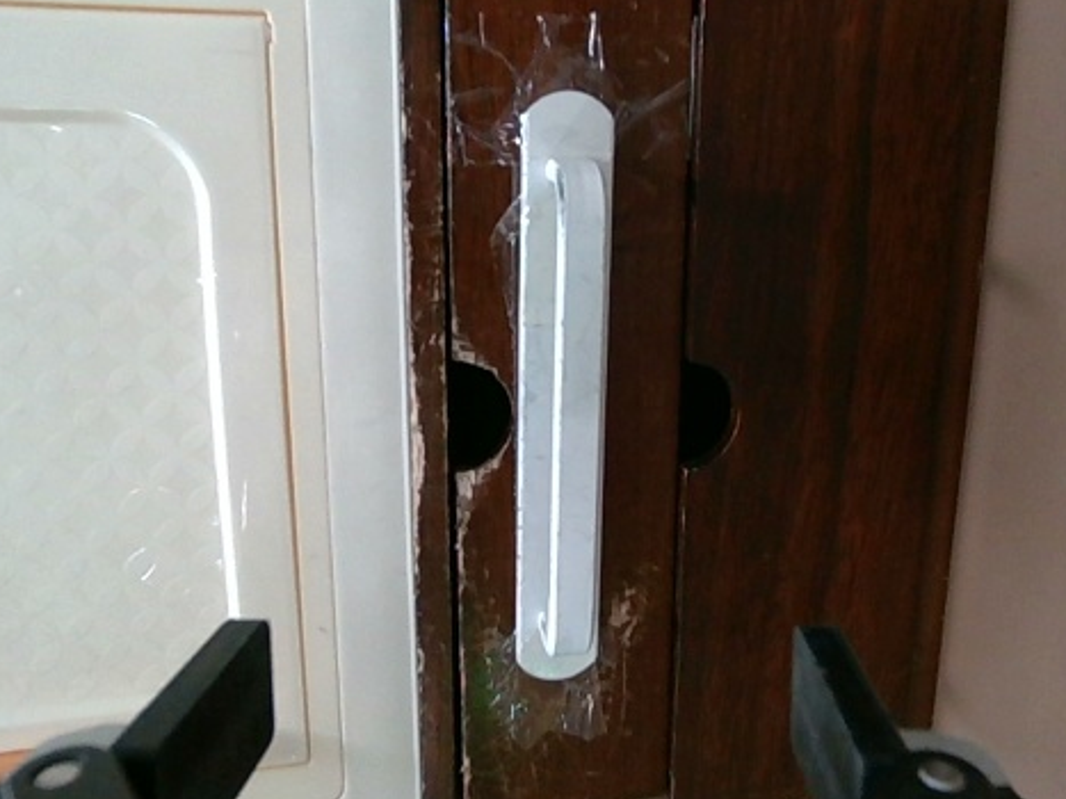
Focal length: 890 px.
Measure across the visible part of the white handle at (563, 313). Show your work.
Real size ≈ 21.0 cm
Edges: (559, 679), (567, 92)
Size in the image = √((567 − 559)² + (679 − 92)²) = 587 px
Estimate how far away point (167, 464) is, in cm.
29.7
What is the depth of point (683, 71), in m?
0.29
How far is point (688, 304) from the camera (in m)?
0.31
